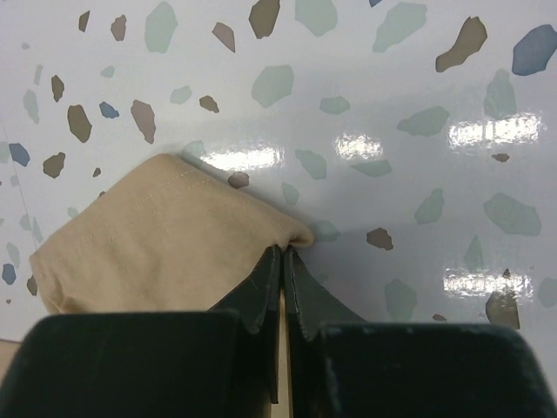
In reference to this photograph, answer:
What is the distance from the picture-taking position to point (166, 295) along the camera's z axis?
6.87 inches

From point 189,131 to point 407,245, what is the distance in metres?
0.11

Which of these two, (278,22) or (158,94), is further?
(158,94)

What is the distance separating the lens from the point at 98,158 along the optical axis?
174mm

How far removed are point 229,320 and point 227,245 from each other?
0.396 ft

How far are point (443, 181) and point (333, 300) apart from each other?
7.0cm

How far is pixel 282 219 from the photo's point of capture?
5.72 inches

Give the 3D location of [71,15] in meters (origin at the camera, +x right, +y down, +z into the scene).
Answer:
(-0.101, -0.094, 0.160)

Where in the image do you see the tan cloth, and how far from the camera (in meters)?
(157, 235), 0.168 meters

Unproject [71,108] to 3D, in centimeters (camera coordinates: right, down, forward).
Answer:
(-10.9, -5.4, 17.2)

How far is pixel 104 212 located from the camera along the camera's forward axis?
176 millimetres

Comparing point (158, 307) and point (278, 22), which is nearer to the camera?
point (278, 22)

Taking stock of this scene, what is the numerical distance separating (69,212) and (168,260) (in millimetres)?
69

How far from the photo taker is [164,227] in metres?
0.17

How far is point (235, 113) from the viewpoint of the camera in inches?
5.77

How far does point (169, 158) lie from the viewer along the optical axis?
0.16 metres

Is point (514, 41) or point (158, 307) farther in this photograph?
point (158, 307)

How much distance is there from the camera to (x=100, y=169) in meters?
0.17
